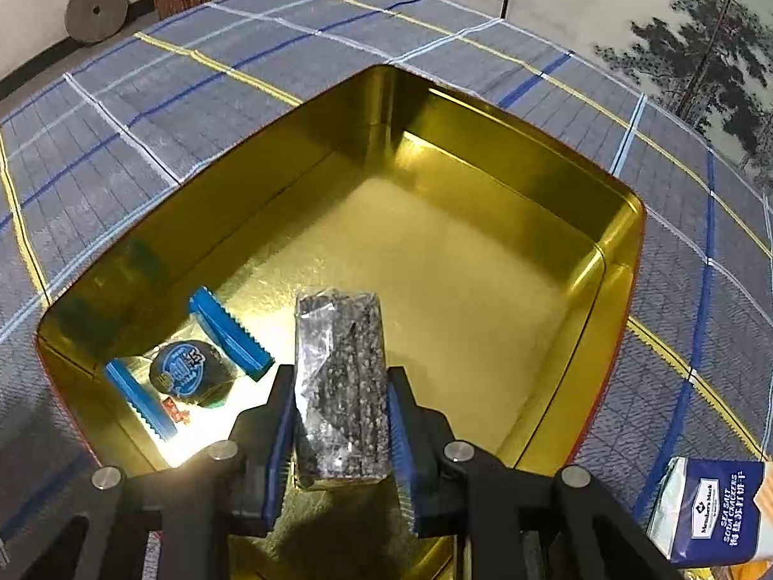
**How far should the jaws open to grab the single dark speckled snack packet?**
Somewhere near 2.6 centimetres.

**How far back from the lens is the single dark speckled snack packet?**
It's 10.5 centimetres away.

